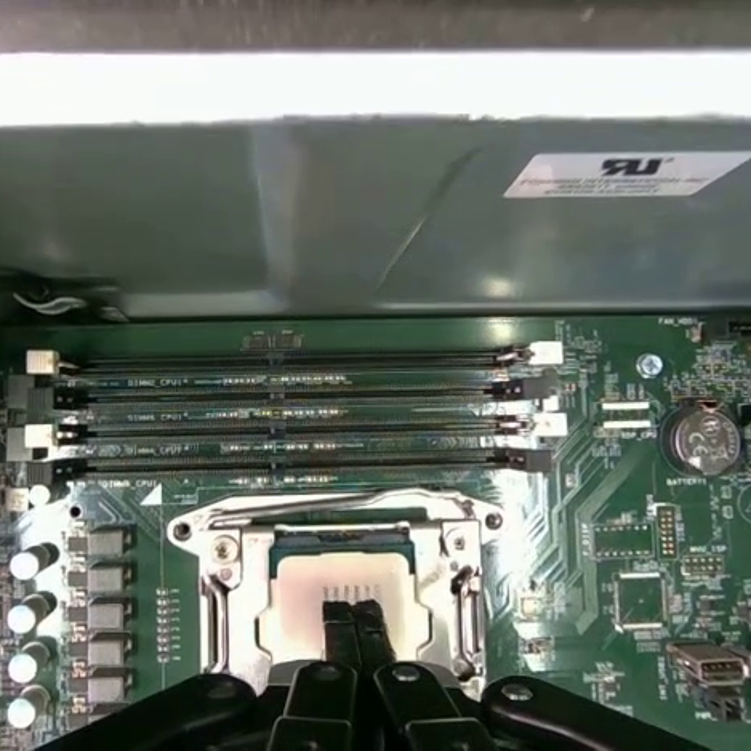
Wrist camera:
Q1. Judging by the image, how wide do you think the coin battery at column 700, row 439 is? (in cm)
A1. about 2.4 centimetres

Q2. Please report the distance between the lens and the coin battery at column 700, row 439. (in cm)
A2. about 19.2 centimetres

